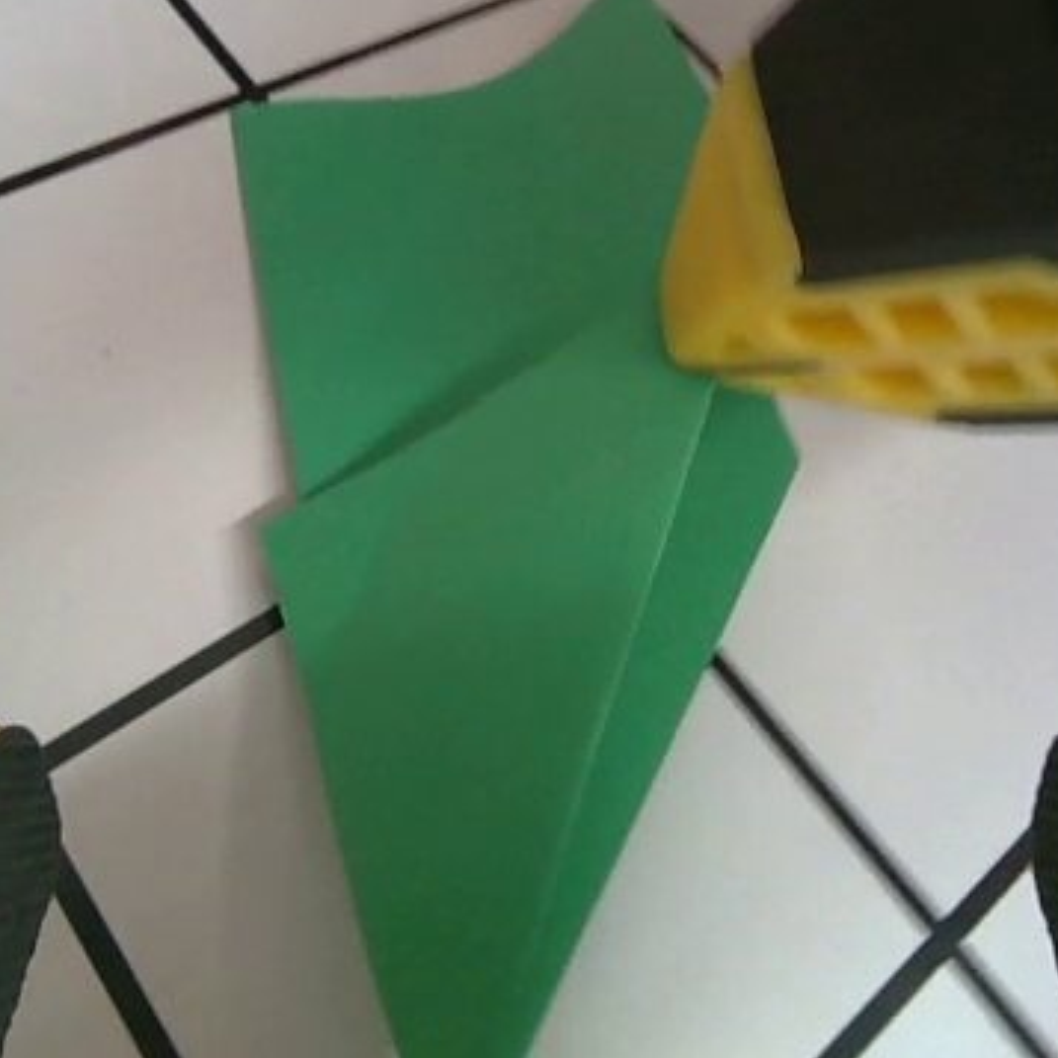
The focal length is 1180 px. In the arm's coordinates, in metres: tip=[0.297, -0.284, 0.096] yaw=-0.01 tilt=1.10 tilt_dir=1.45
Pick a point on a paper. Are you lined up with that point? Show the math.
Paper: pixel (505, 620)
Going straight down, the gripper lands at: (410, 956)
Offset right in the image ~ 0.011 m
Offset up in the image ~ 0.047 m
Image right, in the arm's axes = (cos(yaw), sin(yaw)) = (cos(-0.01), sin(-0.01)) = (1.000, -0.010)
Image up, in the arm's axes = (-sin(yaw), cos(yaw)) = (0.010, 1.000)
Move = offset right * image right + offset up * image up = 0.011 * (1.000, -0.010) + 0.047 * (0.010, 1.000) = (0.011, 0.047) m
Goal = tip + move = (0.297, -0.284) + (0.011, 0.047) = (0.308, -0.237) m
Length of the move = sqrt(0.011**2 + 0.047**2) = 0.048 m
Lined up (within 0.02 m)? 0.048 >= 0.02, so no
